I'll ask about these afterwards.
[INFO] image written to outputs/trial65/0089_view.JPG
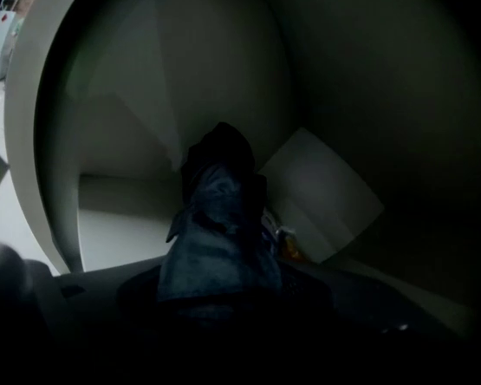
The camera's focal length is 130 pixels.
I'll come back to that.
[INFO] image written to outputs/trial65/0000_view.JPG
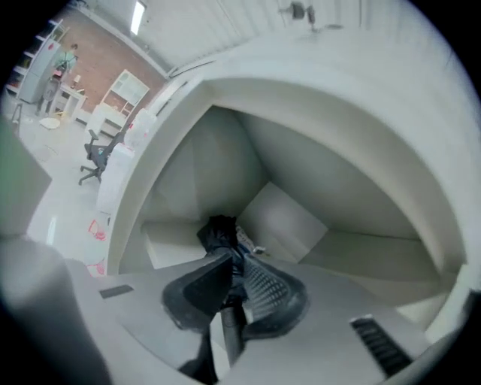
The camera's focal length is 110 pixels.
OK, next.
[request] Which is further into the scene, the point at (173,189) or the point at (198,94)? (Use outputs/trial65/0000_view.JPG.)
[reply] I think the point at (173,189).
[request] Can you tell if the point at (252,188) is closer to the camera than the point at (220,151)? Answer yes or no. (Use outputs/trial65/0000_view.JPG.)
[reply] No.
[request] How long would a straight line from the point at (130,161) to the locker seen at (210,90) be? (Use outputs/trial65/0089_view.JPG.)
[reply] It comes to 112 millimetres.
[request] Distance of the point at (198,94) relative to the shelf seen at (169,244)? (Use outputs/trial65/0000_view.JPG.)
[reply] I get 223 millimetres.
